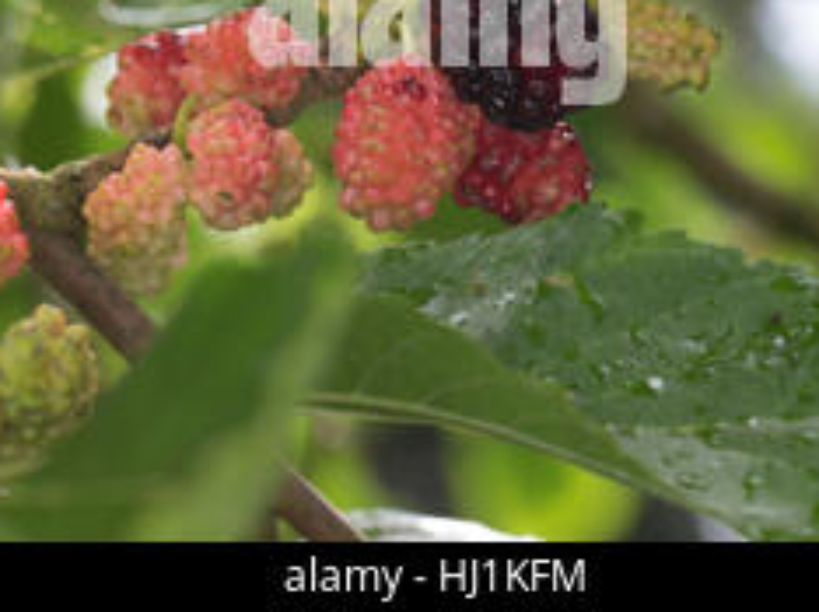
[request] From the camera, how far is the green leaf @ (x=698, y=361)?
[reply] From where the picture was taken, the green leaf @ (x=698, y=361) is about 28.7 cm away.
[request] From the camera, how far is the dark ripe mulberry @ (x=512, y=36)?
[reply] From where the picture was taken, the dark ripe mulberry @ (x=512, y=36) is about 28.6 cm away.
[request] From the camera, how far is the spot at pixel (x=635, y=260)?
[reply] From where the picture was taken, the spot at pixel (x=635, y=260) is about 29.7 cm away.
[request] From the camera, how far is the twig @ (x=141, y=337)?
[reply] From where the picture was taken, the twig @ (x=141, y=337) is about 27.9 cm away.
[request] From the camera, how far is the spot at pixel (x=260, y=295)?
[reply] From where the picture was taken, the spot at pixel (x=260, y=295) is about 21.8 cm away.
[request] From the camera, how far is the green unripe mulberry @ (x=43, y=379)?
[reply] From where the picture was taken, the green unripe mulberry @ (x=43, y=379) is about 26.9 cm away.
